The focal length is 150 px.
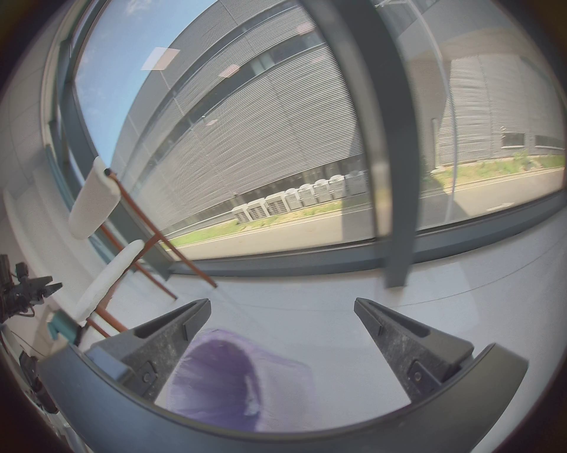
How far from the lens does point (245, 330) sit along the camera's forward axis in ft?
1.54

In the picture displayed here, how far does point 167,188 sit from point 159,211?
0.25m

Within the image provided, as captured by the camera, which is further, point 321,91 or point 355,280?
point 355,280

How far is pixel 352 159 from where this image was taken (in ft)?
1.15

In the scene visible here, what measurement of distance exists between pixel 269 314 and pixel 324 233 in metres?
0.35

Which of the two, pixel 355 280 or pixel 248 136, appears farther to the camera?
pixel 355 280

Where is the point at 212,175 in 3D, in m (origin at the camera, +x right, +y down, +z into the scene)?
(-0.244, -0.182, 0.501)

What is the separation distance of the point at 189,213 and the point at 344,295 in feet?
2.44

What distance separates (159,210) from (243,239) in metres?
0.56

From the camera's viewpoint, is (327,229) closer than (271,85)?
No

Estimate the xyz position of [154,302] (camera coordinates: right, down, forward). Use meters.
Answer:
(-0.915, 0.544, 0.827)

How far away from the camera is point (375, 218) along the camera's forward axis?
1.313 feet

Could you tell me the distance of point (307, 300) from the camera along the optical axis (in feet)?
1.56

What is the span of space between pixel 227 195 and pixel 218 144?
18.3 centimetres

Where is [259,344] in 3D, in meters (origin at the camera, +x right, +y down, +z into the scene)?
(-0.070, 0.377, 0.414)

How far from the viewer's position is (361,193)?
0.40m

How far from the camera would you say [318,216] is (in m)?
0.49

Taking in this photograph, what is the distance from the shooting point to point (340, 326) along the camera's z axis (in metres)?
0.36

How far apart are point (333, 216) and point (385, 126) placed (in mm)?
333

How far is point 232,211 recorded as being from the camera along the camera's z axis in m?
0.59

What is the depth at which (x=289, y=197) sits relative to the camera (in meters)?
0.48

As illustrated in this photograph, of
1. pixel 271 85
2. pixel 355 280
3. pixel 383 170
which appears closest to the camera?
pixel 383 170

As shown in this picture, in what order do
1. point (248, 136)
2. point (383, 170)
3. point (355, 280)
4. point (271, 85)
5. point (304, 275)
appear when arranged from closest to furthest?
point (383, 170) → point (271, 85) → point (248, 136) → point (355, 280) → point (304, 275)
